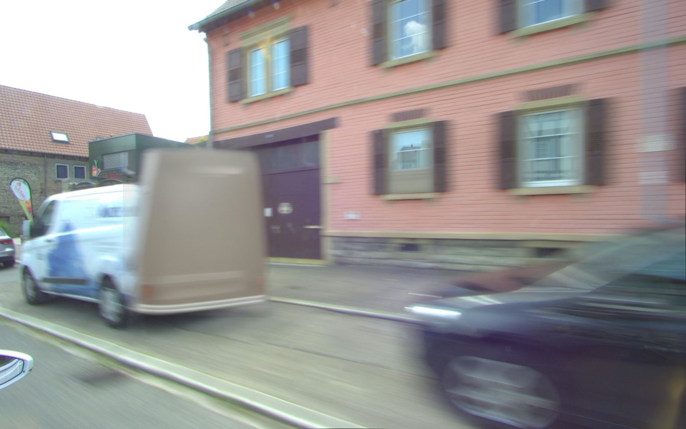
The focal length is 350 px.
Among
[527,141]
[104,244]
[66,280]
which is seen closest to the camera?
[104,244]

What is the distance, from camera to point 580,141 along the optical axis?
6670 millimetres

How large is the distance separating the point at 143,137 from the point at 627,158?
29.2 meters

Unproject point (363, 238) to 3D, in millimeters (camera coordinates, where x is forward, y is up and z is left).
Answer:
(9004, -436, -528)

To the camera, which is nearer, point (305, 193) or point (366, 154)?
point (366, 154)

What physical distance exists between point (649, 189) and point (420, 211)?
4.15 m

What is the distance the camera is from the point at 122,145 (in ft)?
88.7

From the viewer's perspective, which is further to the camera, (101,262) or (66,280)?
(66,280)

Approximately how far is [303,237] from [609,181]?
726cm

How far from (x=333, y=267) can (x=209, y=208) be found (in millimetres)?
4344

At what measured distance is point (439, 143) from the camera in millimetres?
7954

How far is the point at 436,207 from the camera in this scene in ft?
26.5

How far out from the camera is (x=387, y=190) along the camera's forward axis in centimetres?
858

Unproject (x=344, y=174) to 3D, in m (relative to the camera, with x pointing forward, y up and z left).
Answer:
(9.26, 1.18, -0.03)

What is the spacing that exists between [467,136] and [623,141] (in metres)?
2.74

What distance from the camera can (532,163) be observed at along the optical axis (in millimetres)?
7313

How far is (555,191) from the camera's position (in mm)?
6844

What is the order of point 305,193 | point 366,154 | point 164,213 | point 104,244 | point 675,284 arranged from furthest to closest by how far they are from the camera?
point 305,193, point 366,154, point 104,244, point 164,213, point 675,284

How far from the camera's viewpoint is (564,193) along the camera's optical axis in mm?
6796

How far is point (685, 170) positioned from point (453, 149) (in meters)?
3.90

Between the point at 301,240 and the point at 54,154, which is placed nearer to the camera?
the point at 301,240

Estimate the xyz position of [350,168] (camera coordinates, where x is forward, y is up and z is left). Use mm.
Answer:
(9159, 1316, -192)

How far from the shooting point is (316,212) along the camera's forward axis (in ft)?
32.7
